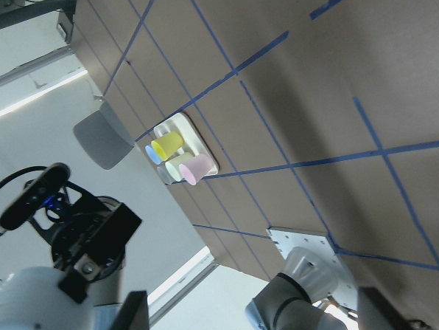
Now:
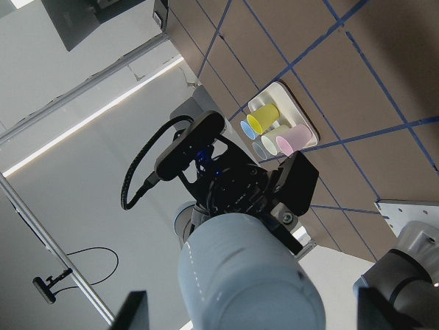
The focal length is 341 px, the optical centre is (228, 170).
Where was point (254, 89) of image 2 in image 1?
[160, 116]
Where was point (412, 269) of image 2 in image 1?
[293, 290]
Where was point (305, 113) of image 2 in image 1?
[206, 144]
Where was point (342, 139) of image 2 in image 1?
[239, 171]
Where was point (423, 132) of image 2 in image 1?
[301, 173]
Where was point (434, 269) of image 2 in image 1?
[312, 290]
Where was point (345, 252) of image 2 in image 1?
[244, 271]
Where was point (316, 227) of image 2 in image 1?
[218, 248]
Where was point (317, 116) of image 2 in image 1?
[217, 148]
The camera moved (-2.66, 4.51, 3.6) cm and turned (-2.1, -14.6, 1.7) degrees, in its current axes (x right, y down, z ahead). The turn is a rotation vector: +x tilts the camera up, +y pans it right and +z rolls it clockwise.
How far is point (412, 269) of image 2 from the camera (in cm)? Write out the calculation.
In image 1: (293, 290)
Lens distortion: small
Without the rotation = (293, 290) rotated by (2.1, 14.6, -1.7) degrees = (392, 282)
Shift in x = 392 - 412 = -20 px
Pixels from centre = 392 - 228 = 164 px
Depth = (focal length × move right - pixels from centre × move ahead) / shift = (341 × (-2.66) - 164 × 3.6) / (-20) = (-907.06 - 590.4) / (-20) = -1497.46 / (-20) = 74.9 cm
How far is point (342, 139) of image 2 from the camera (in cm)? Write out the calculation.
In image 1: (239, 171)
Lens distortion: small
Without the rotation = (239, 171) rotated by (2.1, 14.6, -1.7) degrees = (329, 157)
Shift in y = 157 - 139 = 18 px
Pixels from centre = 157 - 170 = -13 px
Depth = (focal length × move down - pixels from centre × move ahead) / shift = (341 × 4.51 - (-13) × 3.6) / 18 = (1537.91 - (-46.8)) / 18 = 1584.71 / 18 = 88.0 cm
